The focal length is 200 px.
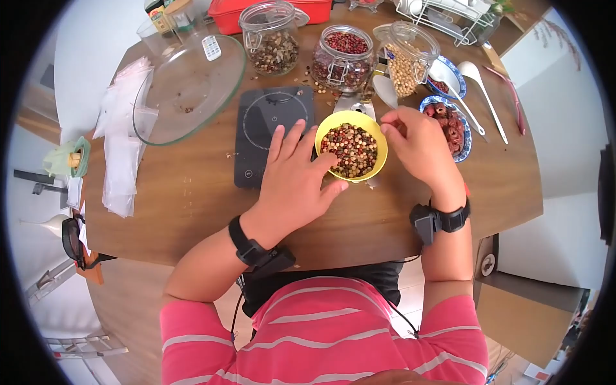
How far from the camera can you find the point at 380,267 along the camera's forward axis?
0.417m

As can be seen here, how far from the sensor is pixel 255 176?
327 mm

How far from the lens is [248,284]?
0.478 meters

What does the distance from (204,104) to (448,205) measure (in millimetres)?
479

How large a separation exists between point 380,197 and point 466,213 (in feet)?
0.526

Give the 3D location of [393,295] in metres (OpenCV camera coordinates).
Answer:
(0.223, 0.268, 0.433)

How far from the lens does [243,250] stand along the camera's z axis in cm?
23.8

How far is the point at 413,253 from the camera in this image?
379 mm

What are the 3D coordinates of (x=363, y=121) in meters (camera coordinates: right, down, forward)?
(0.101, -0.129, 0.334)

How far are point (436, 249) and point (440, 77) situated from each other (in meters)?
0.380

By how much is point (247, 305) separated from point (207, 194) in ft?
1.105

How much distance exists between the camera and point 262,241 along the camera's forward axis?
245 mm

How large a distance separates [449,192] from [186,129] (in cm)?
46.5

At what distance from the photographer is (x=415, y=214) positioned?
249mm

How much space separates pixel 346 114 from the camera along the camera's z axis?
332 millimetres

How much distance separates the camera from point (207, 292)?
24.4cm

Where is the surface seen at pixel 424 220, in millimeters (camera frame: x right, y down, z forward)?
(162, 39, 242)

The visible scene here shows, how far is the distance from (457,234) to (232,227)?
0.333m
